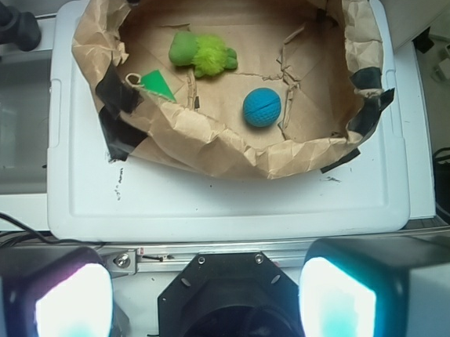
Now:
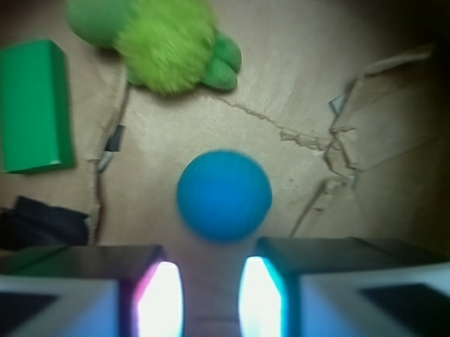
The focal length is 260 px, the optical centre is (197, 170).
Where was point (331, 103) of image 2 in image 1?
[277, 59]
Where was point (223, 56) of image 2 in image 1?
[230, 55]
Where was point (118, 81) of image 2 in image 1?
[190, 78]
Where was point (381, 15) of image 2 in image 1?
[283, 19]
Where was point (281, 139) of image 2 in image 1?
[263, 80]
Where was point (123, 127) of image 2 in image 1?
[198, 96]
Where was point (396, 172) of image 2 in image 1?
[313, 76]
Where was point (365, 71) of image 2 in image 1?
[284, 42]
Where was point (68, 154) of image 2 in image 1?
hidden
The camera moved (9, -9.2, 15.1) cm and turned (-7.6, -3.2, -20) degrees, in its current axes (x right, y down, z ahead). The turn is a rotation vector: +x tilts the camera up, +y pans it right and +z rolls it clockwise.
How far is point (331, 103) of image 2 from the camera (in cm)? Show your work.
Same point in image 1: (277, 59)
Lens distortion: small
With the camera's turn undone = (277, 59) rotated by (7.6, 3.2, 20) degrees = (341, 54)
Disparity in y = 54 - 103 = -49 px
Pixels from centre = 54 - 170 = -116 px
Depth = (focal length × move down - pixels from centre × move ahead) / disparity = (260 × (-9.2) - (-116) × 15.1) / (-49) = (-2392 - (-1751.6)) / (-49) = -640.4 / (-49) = 13.1 cm
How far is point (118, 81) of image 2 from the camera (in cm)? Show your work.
Same point in image 1: (190, 78)
Lens distortion: small
With the camera's turn undone = (190, 78) rotated by (7.6, 3.2, 20) degrees = (244, 43)
Disparity in x = 244 - 118 = 126 px
Pixels from centre = 244 - 197 = 47 px
Depth = (focal length × move right - pixels from centre × move ahead) / disparity = (260 × 9 - 47 × 15.1) / 126 = (2340 - 709.7) / 126 = 1630.3 / 126 = 12.9 cm
